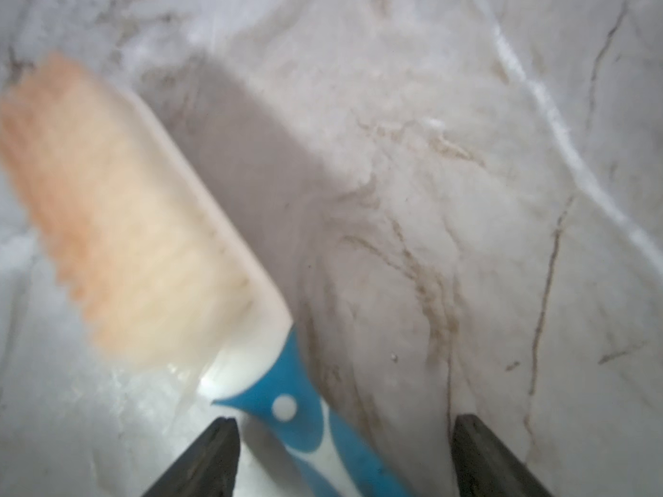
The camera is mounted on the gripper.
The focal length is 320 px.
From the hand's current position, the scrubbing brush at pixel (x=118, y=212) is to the left.
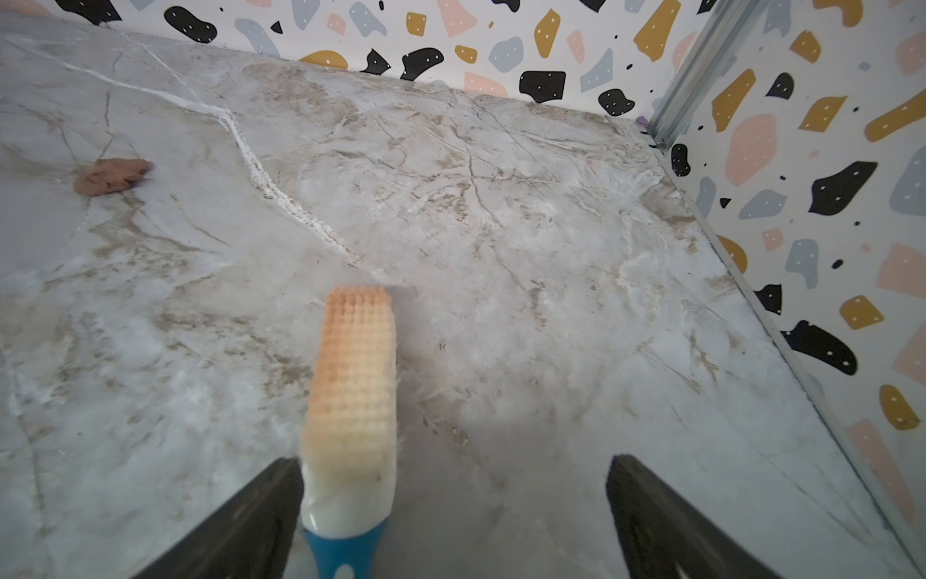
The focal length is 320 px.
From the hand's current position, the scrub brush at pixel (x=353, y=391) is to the left.
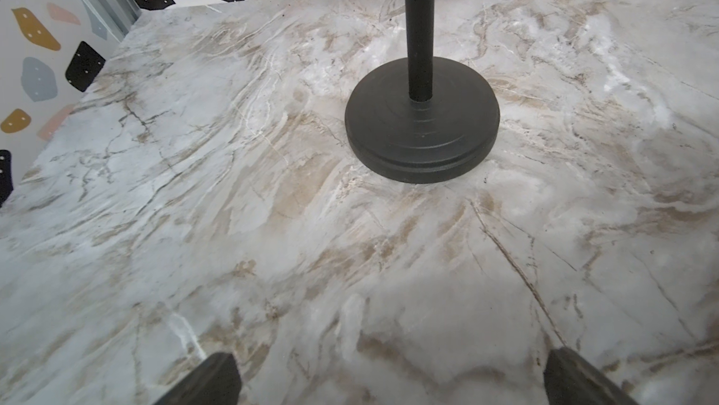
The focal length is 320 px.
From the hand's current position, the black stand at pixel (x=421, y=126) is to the right.
